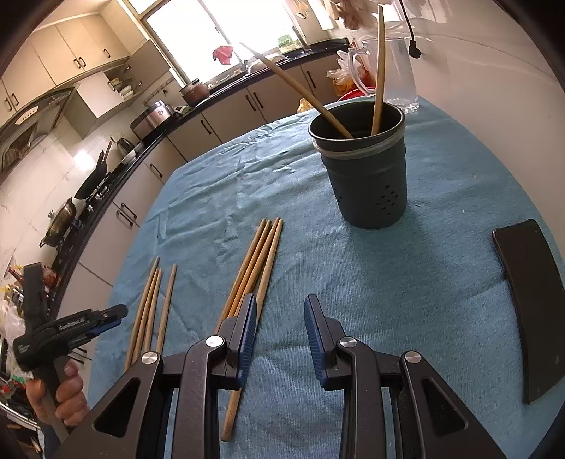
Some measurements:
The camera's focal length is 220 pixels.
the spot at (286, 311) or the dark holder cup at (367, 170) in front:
The dark holder cup at (367, 170)
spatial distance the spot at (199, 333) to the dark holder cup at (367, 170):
8.8 inches
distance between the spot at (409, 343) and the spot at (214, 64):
86.9 inches
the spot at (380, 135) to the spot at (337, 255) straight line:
4.5 inches
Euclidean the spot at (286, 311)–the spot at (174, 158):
65.1 inches
